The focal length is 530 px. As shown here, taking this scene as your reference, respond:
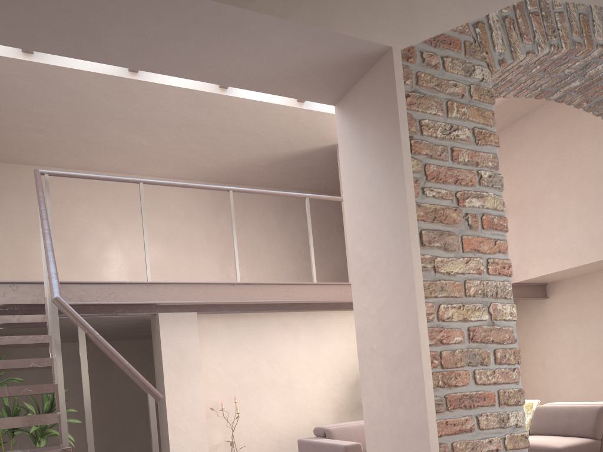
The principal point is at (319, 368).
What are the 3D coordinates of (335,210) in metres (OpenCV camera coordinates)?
(0.26, -2.63, 8.89)

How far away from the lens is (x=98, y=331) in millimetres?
6469

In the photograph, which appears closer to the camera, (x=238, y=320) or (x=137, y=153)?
(x=238, y=320)

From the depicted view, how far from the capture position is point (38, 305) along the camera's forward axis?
446cm

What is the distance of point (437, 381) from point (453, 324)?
208mm

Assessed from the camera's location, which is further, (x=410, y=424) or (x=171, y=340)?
(x=171, y=340)

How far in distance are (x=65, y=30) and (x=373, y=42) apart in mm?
916

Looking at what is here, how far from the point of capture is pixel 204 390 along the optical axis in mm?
5841

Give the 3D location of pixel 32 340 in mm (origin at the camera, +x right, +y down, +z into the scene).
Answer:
(-2016, -197, 3750)

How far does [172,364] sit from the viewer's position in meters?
5.51

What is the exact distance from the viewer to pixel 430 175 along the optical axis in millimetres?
1772

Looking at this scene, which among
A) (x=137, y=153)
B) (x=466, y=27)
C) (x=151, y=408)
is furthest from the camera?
(x=137, y=153)

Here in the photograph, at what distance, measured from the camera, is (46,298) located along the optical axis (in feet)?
12.6

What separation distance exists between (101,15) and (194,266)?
6.39m

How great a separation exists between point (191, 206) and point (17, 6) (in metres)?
6.59

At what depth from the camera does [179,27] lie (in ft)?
5.08

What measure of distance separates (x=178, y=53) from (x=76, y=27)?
0.29 m

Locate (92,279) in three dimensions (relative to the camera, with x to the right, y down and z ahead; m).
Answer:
(-3.01, -1.18, 7.08)

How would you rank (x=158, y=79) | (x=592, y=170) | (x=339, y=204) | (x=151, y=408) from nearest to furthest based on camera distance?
(x=151, y=408) → (x=158, y=79) → (x=592, y=170) → (x=339, y=204)

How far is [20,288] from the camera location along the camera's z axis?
4459 mm

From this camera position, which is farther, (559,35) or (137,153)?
(137,153)

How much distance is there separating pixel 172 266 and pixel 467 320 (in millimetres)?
6454

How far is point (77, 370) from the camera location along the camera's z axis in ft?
24.5
